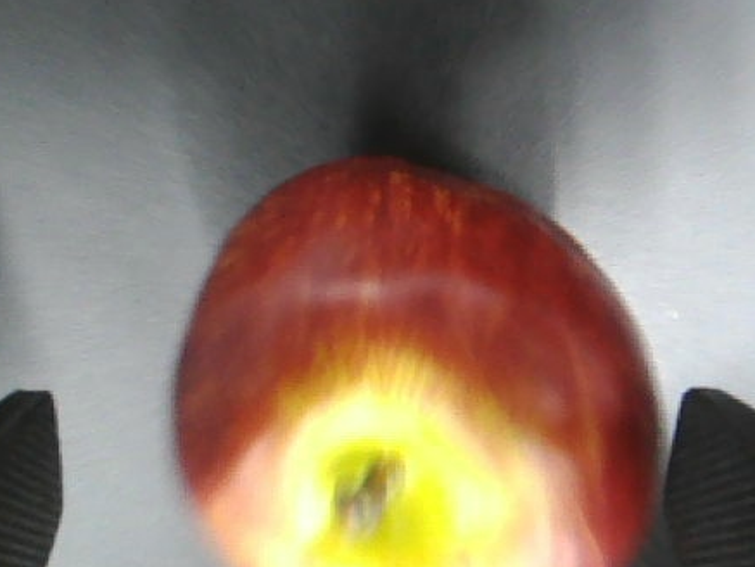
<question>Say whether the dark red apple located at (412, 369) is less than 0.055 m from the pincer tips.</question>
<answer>Yes</answer>
